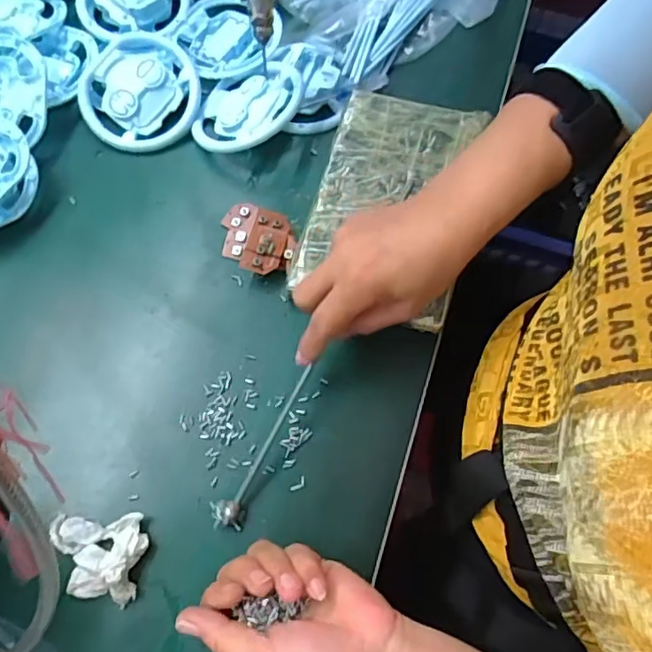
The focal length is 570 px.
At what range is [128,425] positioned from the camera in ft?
1.34

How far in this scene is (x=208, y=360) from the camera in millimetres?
425

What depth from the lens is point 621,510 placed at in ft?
0.72

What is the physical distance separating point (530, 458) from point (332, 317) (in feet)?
0.48

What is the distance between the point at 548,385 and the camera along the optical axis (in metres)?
0.34

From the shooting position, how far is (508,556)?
0.37 meters

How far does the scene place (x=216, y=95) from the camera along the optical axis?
20.40 inches

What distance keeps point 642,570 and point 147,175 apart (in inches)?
18.12

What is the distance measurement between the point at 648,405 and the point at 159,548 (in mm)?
307

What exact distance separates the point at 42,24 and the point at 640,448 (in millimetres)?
590

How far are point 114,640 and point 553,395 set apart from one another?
12.22 inches

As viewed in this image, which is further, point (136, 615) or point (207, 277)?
point (207, 277)

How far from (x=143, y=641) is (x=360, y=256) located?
27.9 centimetres

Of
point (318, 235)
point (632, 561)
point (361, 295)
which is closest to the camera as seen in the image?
point (632, 561)

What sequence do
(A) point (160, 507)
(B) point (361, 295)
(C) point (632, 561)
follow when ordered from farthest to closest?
(A) point (160, 507)
(B) point (361, 295)
(C) point (632, 561)

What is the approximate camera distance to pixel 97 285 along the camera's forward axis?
0.45 metres

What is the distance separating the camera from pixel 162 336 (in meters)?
0.43

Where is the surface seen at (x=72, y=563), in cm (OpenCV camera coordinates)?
(-16.4, 15.4, 35.7)

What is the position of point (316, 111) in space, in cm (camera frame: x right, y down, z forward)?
(-0.9, -19.6, 52.1)

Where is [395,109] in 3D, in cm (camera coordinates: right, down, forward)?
(6.0, -18.8, 50.0)

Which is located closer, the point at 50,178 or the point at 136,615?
the point at 136,615

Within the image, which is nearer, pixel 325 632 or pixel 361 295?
pixel 325 632

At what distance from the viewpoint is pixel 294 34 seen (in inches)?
22.49
